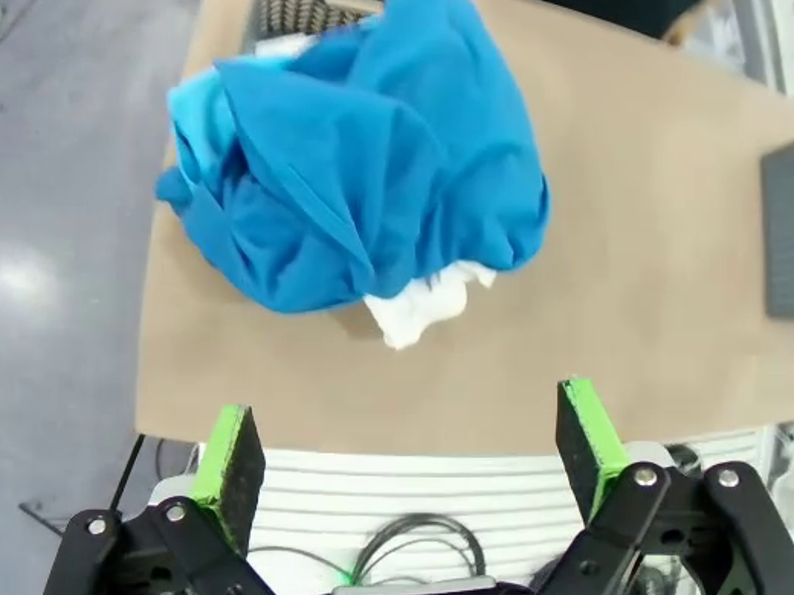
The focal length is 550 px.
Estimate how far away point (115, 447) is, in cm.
121.9
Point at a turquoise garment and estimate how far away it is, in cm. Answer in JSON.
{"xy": [364, 164], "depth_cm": 31.8}
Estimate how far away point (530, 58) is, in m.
0.70
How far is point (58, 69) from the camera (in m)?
1.30
